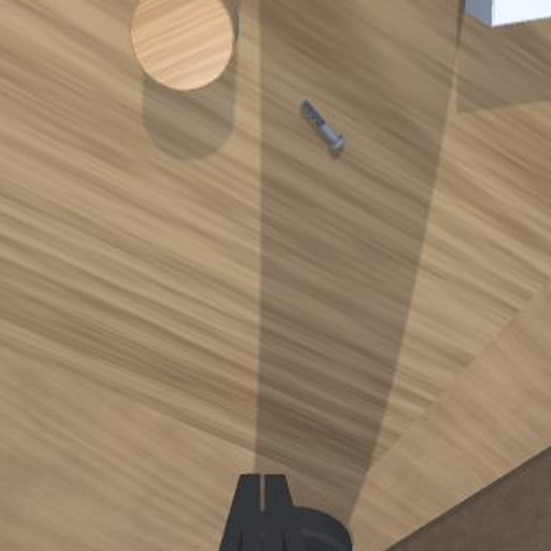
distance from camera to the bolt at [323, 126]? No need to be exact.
Roughly 0.30 m.
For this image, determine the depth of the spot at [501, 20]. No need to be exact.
The camera is 0.24 m from the spot at [501, 20].
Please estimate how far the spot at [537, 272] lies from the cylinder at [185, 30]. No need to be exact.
Just about 0.22 m.
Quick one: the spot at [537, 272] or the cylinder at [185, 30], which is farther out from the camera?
The spot at [537, 272], I'd say.
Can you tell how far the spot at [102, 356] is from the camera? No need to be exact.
It's about 0.38 m away.
